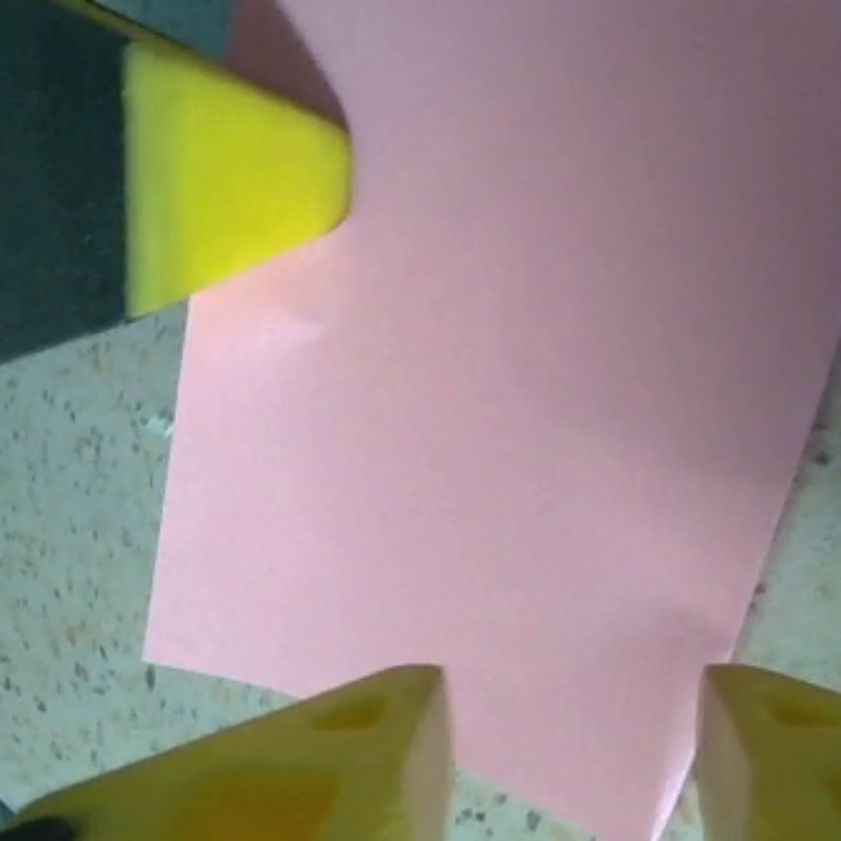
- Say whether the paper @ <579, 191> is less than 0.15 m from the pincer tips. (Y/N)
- Y
